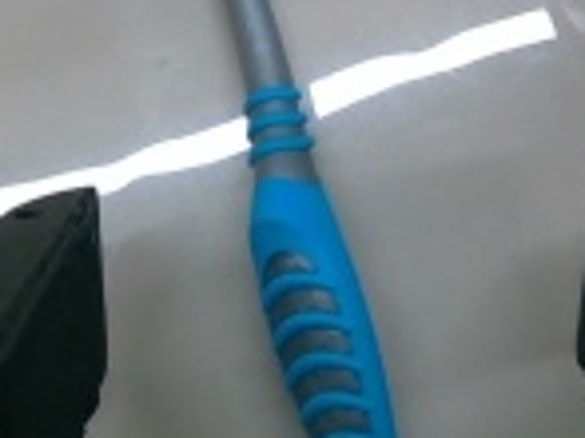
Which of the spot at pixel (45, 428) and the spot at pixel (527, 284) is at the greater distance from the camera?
the spot at pixel (527, 284)
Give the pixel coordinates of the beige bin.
not in frame
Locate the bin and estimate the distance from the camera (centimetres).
not in view
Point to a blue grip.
(308, 288)
